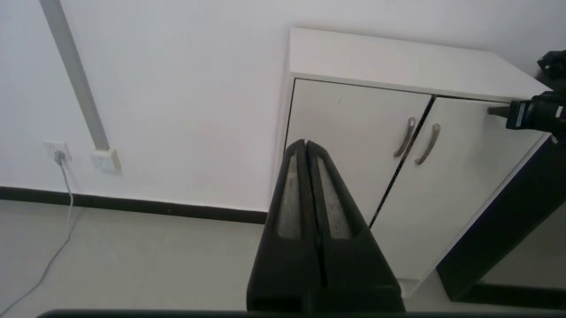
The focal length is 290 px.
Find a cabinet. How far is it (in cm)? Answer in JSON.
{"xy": [398, 66], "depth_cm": 46.4}
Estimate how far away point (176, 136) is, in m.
0.759
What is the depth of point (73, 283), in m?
0.774
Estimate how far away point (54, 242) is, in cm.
85.3
